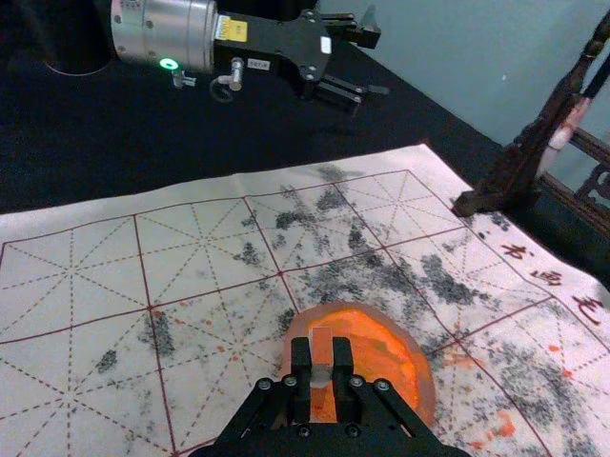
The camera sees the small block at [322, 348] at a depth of 14.7 centimetres.
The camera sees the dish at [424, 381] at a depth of 22.3 centimetres.
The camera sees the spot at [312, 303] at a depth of 28.0 centimetres.
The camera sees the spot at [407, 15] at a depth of 60.7 centimetres.
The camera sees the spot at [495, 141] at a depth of 49.9 centimetres.
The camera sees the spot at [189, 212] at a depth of 33.5 centimetres.
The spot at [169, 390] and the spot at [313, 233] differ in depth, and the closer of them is the spot at [169, 390].
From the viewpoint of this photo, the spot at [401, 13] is 61.7 centimetres away.
